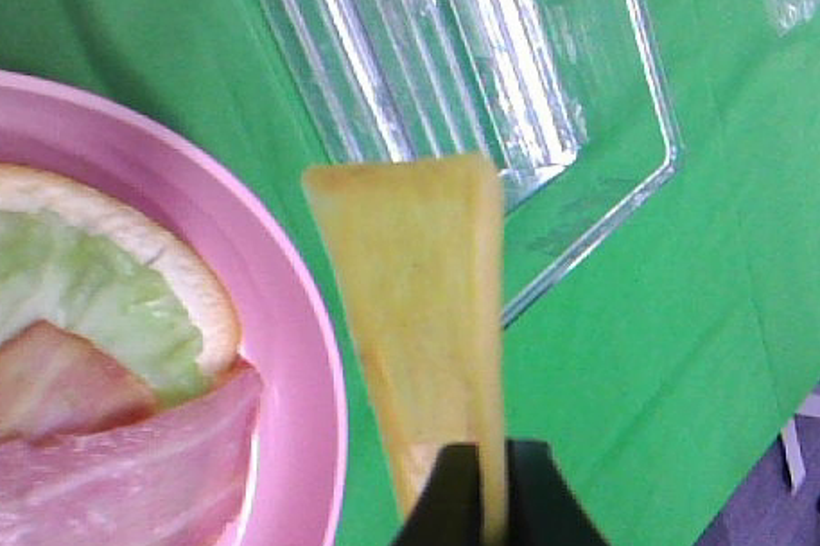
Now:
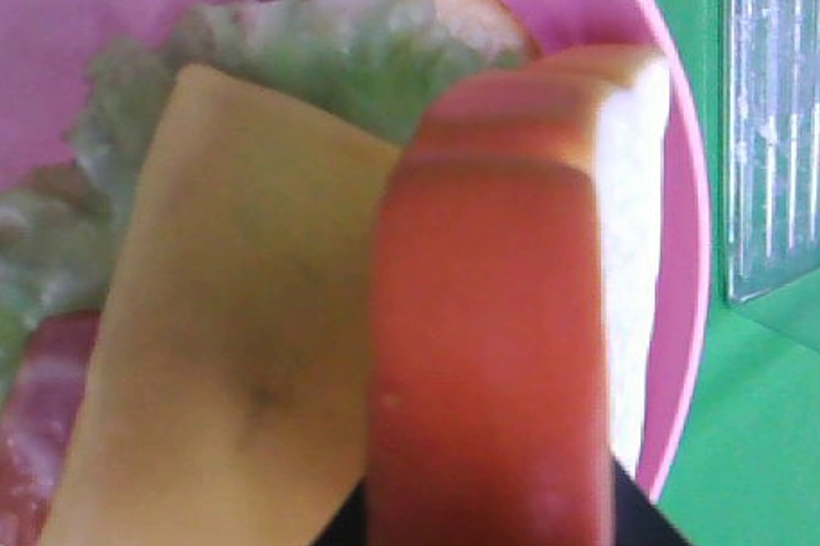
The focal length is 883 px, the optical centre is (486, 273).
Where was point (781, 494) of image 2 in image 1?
[518, 420]
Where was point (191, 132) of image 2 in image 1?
out of view
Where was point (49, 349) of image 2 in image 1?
out of view
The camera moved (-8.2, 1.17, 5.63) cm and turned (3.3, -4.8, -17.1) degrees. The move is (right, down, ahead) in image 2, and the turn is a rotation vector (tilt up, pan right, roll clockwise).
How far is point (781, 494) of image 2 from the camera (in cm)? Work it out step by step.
Match in image 1: (518, 420)
Lens distortion: small
Corrected for the turn = (518, 420) rotated by (-3.3, 4.8, 17.1) degrees = (539, 487)
Parallax in x = 539 − 781 = -242 px
Pixels from centre = 539 − 486 = 53 px
Depth = (focal length × move right − pixels from centre × move ahead) ÷ parallax = (883 × (-8.2) − 53 × 5.63) ÷ (-242) = (-7240.6 − 298.39) ÷ (-242) = -7538.99 ÷ (-242) = 31.2 cm
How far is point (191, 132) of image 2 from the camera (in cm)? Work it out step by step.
Match in image 1: out of view, so can't triangulate
Estimated depth ≈ 13.1 cm
